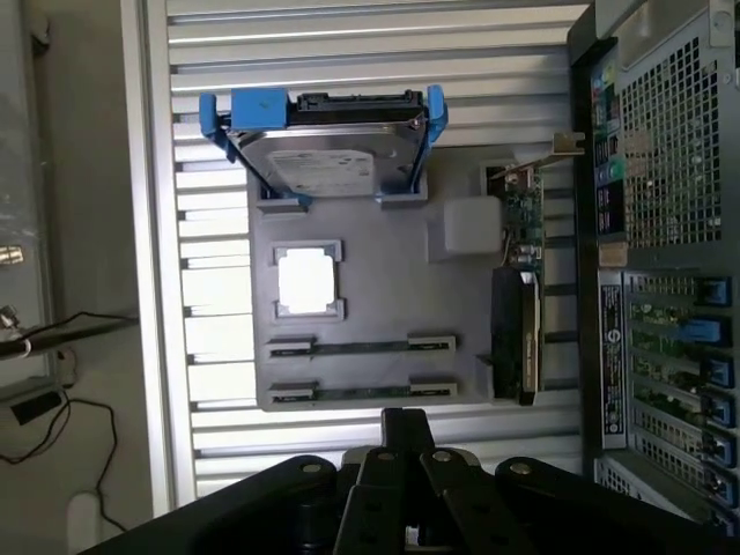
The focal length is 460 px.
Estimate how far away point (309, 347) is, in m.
0.347
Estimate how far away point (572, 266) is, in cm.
37.0
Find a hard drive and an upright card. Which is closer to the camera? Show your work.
Hard drive: at (331, 162), depth ≈ 26.8 cm
Upright card: at (523, 219), depth ≈ 30.6 cm
Comparison: 26.8 < 30.6
Answer: hard drive
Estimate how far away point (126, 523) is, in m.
1.202
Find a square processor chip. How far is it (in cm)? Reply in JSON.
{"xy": [306, 281], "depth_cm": 35.4}
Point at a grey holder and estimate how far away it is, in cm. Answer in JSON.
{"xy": [464, 300], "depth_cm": 36.6}
